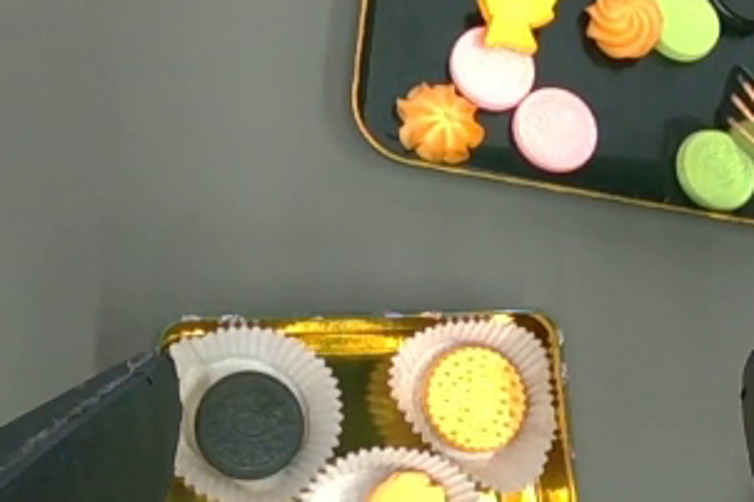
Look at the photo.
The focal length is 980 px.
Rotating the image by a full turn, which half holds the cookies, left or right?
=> right
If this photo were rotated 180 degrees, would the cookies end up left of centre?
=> yes
